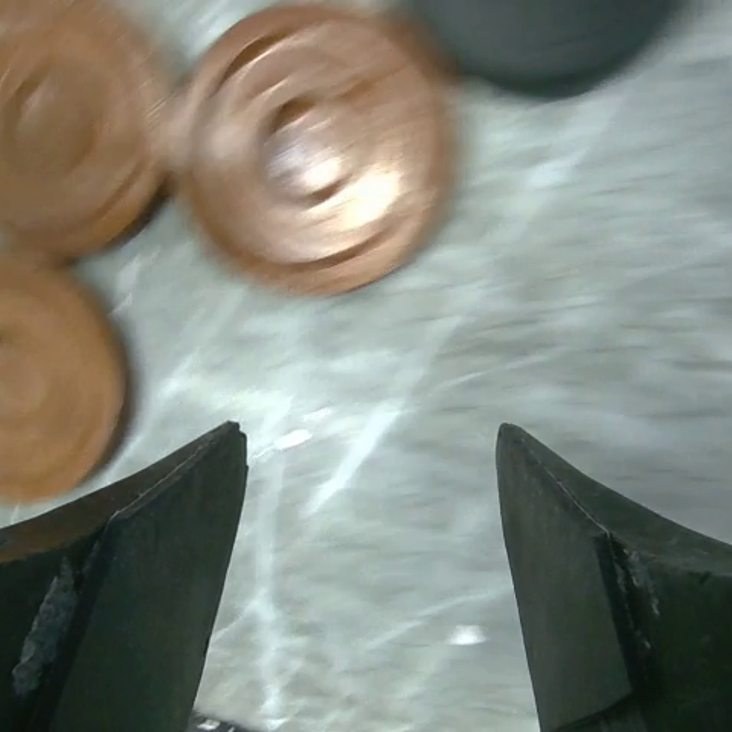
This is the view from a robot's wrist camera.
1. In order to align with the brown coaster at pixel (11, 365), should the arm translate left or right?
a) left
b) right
a
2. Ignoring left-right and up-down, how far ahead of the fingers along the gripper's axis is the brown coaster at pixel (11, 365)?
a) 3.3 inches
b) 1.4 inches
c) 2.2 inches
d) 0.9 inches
a
